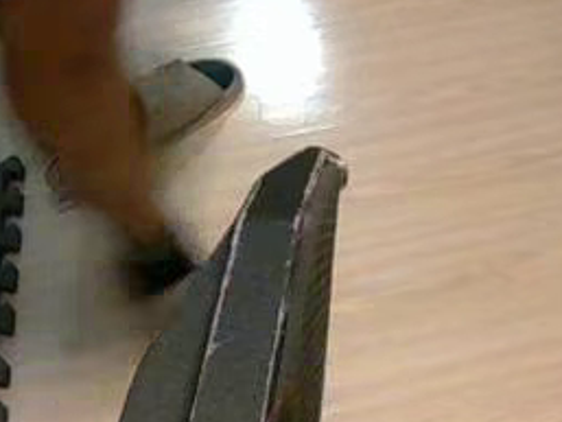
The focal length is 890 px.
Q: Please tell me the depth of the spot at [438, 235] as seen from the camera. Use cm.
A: 98.5 cm
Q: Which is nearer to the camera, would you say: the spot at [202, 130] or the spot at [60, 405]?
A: the spot at [60, 405]
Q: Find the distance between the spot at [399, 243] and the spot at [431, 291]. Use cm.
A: 6.8 cm
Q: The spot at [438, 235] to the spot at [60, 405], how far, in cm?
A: 41.5 cm
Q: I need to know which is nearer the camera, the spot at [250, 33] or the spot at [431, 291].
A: the spot at [431, 291]
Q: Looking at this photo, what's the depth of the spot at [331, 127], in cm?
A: 109.0 cm
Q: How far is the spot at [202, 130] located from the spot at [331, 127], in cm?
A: 15.6 cm
